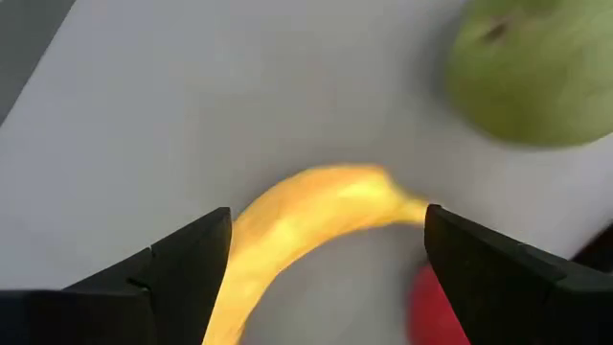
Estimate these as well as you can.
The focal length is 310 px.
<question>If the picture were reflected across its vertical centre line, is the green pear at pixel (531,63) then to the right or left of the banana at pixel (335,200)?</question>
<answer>left</answer>
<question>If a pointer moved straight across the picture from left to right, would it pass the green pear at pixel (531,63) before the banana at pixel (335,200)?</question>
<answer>no</answer>
